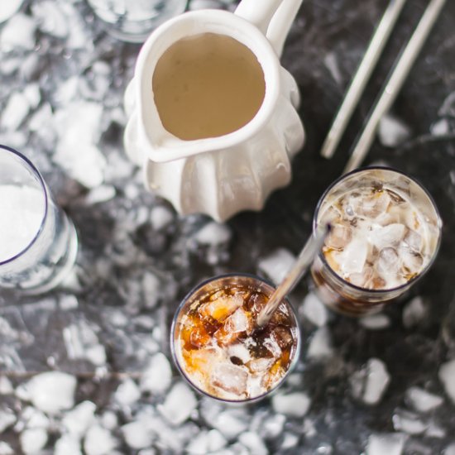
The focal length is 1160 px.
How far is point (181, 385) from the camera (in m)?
0.707
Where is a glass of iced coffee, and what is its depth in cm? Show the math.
Location: (374, 240)
Endpoints: (342, 313), (400, 172)
Size in the image = √((400 − 342)² + (313 − 172)²) = 152 px
True size ≈ 8.9 cm
Distance = focal length × true size / size in the image = 1160 × 8.9 / 152 = 67.9 cm
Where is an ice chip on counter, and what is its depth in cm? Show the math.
Location: (52, 391)
Endpoints: (28, 391), (74, 390)
Size in the image = √((74 − 28)² + (391 − 390)²) = 46 px
True size ≈ 2.9 cm
Distance = focal length × true size / size in the image = 1160 × 2.9 / 46 = 73.1 cm
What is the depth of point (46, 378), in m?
0.716
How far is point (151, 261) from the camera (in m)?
0.720
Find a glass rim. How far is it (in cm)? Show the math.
Location: (174, 338)
Endpoints: (180, 302), (286, 376)
Size in the image = √((286 − 180)² + (376 − 302)²) = 129 px
True size ≈ 7.4 cm
Distance = focal length × true size / size in the image = 1160 × 7.4 / 129 = 66.5 cm
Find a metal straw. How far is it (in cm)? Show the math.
Location: (294, 275)
Endpoints: (257, 326), (328, 224)
Size in the image = √((328 − 257)² + (326 − 224)²) = 124 px
True size ≈ 6.5 cm
Distance = focal length × true size / size in the image = 1160 × 6.5 / 124 = 60.8 cm
